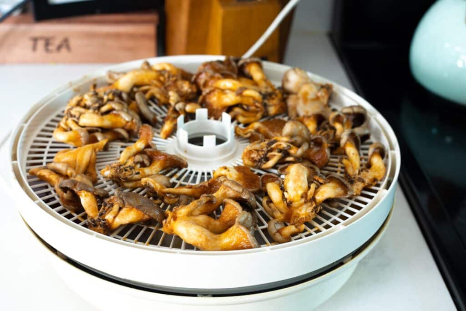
### Report the depth value at the oyster mushroom at (215,240).
around 62.4 cm

### Give me the direct distance from the white plastic mesh tray at (188,175) to the round drying tray at (169,248).
around 13.8 cm

### Is the mushroom cap at (141,204) nearer to the point the photo was taken from than the point at (435,28)? Yes or no?
yes

### Depth comparison between the round drying tray at (169,248) and the point at (224,120): which is farther?
the point at (224,120)

### What's the range from the camera to the point at (135,84)?
around 82.9 cm

### Which is nearest the camera out of the brown glazed mushroom at (213,228) and the white plastic mesh tray at (188,175)?
the brown glazed mushroom

### What's the distance from my viewpoint to the point at (56,174)?
around 70.4 cm

